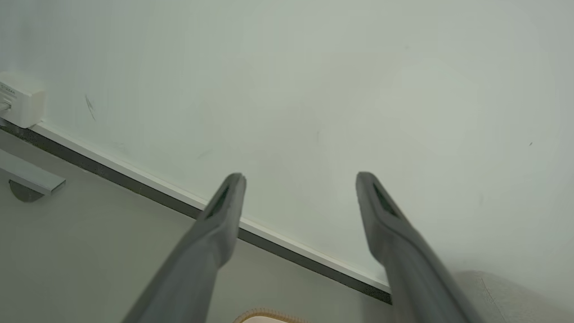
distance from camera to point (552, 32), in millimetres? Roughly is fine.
Approx. 466 mm
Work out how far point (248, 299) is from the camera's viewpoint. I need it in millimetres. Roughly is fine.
Approx. 653 mm
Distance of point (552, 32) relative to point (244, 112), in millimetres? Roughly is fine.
Approx. 609 mm
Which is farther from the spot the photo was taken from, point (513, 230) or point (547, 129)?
Point (513, 230)
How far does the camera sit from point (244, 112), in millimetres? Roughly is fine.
Approx. 597 mm
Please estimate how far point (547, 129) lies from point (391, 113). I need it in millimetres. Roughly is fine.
Approx. 339 mm
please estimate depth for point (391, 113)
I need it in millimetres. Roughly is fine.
Approx. 570 mm
